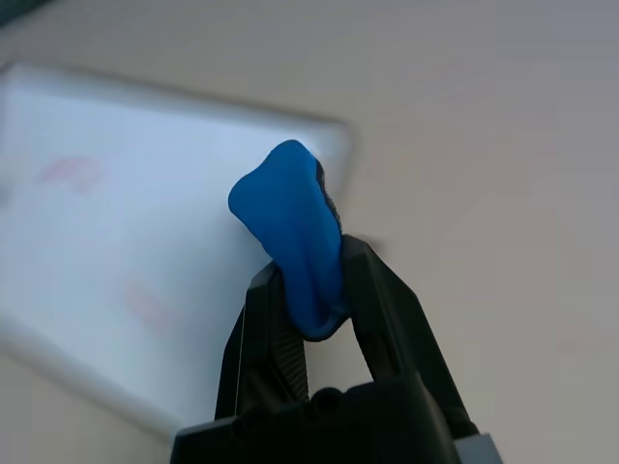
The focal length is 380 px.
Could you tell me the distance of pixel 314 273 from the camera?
116 millimetres

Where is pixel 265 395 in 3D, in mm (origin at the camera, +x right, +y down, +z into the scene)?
(-9, 38, 88)

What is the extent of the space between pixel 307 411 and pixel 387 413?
0.049 ft

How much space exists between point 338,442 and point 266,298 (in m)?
0.051

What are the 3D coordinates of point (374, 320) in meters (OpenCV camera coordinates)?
(0.016, 0.020, 0.088)

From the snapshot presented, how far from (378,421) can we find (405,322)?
0.032m

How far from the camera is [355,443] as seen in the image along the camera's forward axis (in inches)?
2.38

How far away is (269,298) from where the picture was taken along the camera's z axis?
0.107 m

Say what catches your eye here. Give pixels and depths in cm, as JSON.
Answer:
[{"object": "eraser", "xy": [291, 237], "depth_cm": 12.1}]

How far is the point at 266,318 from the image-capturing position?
0.327 feet

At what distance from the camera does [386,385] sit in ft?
0.216

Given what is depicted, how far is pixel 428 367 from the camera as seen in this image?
0.261 ft

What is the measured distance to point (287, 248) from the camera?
0.120m

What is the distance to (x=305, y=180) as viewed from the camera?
4.89 inches
